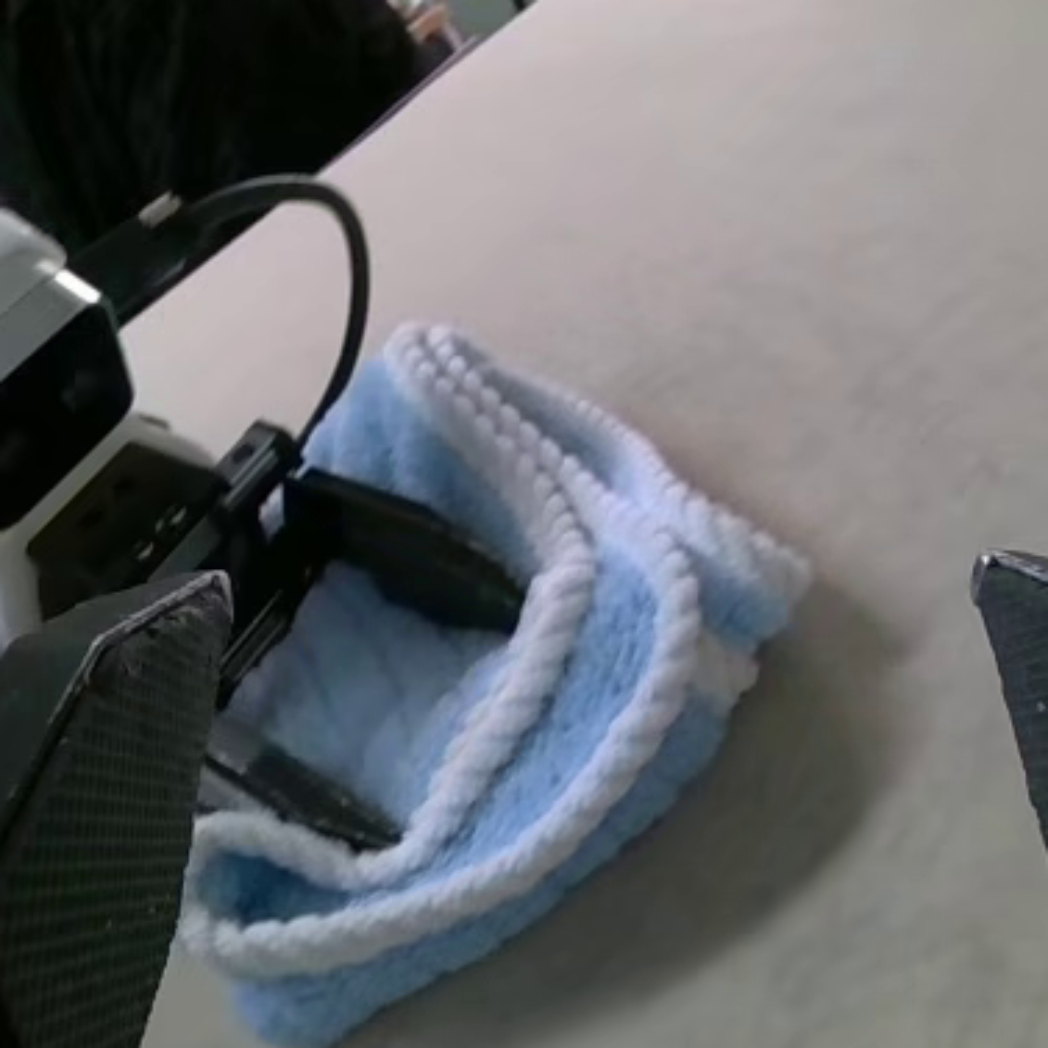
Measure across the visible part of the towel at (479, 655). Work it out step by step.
Actual span ≈ 14.2 cm
Endpoints: (261, 1034), (617, 418)
Span in pixels = √((617 - 261)² + (1034 - 418)²) = 711 px
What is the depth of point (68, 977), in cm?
6.5
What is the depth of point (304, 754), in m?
0.234
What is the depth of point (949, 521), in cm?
20.2
